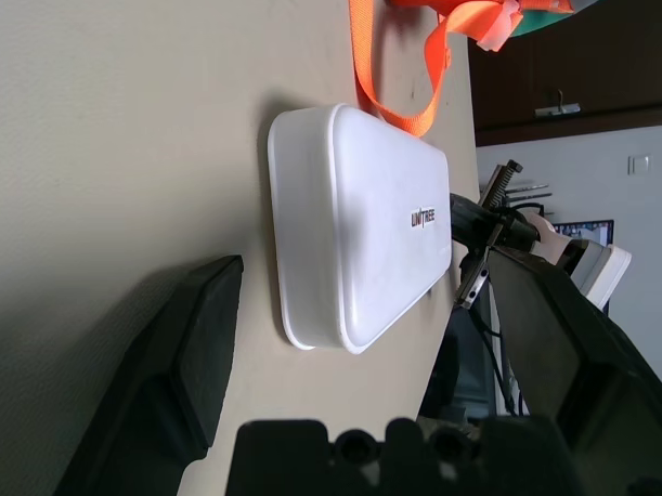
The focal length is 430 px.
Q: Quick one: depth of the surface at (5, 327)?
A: 3.0 inches
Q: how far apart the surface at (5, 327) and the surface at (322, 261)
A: 3.3 inches
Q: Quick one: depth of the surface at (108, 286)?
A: 3.7 inches
